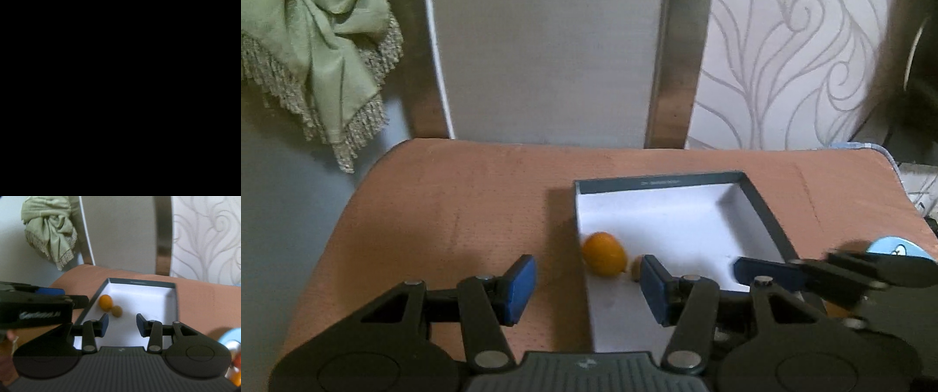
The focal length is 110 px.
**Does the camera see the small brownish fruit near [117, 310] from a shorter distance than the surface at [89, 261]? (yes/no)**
yes

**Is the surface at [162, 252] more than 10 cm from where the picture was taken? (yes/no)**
yes

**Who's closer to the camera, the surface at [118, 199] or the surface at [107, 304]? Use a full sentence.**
Depth-wise, of the surface at [118, 199] and the surface at [107, 304], the nearer is the surface at [107, 304].

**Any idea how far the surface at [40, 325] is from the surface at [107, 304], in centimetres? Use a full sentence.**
Taking depth into account, the surface at [40, 325] and the surface at [107, 304] are 17.9 cm apart.

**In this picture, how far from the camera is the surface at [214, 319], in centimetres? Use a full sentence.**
From where the picture was taken, the surface at [214, 319] is about 18.4 cm away.

